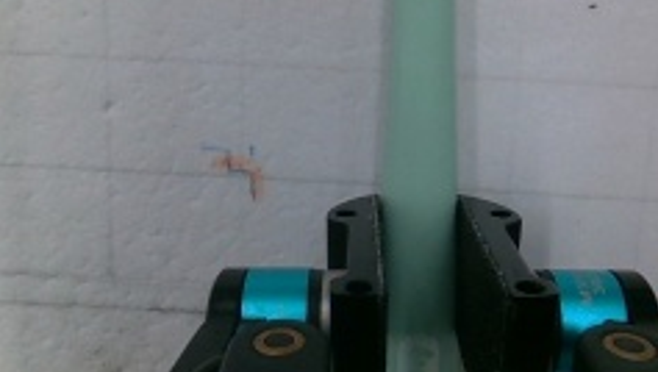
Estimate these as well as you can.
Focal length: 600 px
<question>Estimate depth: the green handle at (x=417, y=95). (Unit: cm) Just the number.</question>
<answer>9.6</answer>
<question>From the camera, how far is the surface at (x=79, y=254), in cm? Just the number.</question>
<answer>11.3</answer>
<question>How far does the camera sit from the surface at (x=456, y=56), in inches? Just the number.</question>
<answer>3.9</answer>
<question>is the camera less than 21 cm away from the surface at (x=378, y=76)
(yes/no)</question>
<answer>Yes</answer>
